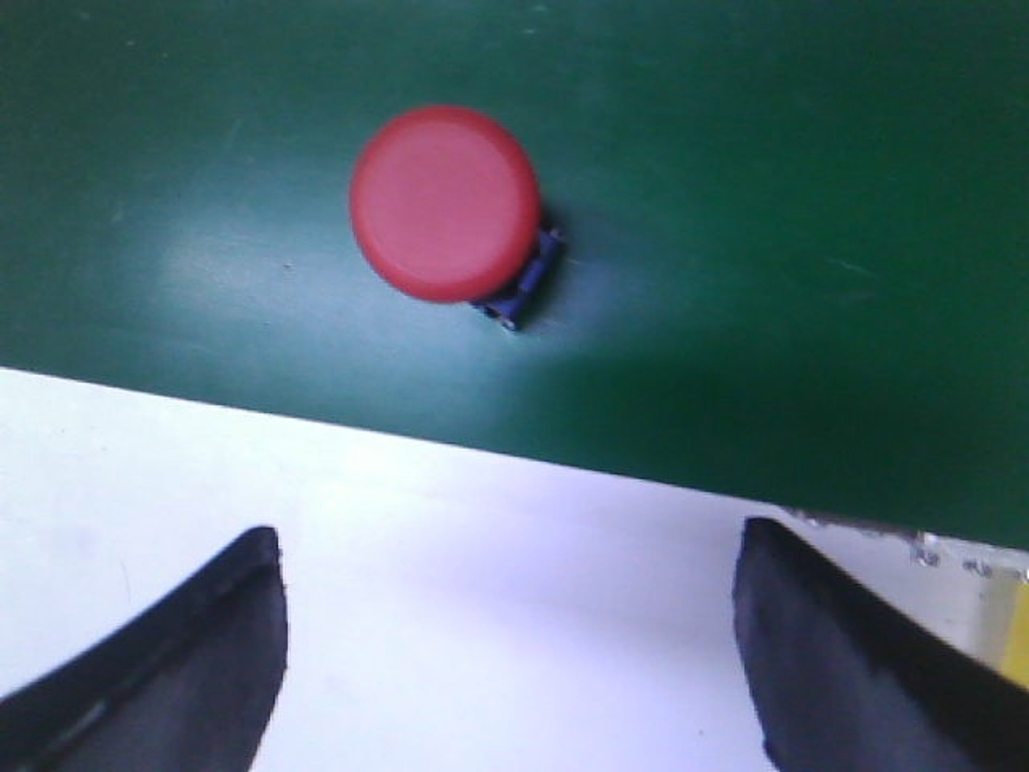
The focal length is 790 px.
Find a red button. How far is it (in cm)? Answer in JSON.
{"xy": [444, 192], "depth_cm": 14.8}
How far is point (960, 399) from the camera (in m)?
0.221
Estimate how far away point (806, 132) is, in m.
0.224
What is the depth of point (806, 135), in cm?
22.4
